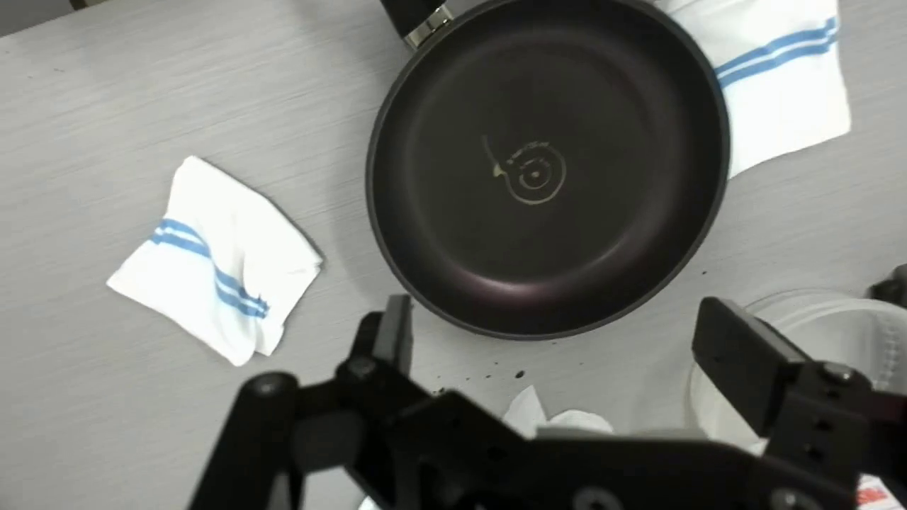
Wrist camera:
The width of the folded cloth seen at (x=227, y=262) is 5.5 inches.
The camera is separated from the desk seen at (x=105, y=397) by 22.2 inches.
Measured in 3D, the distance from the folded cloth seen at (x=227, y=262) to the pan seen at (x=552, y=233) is 11.8 inches.
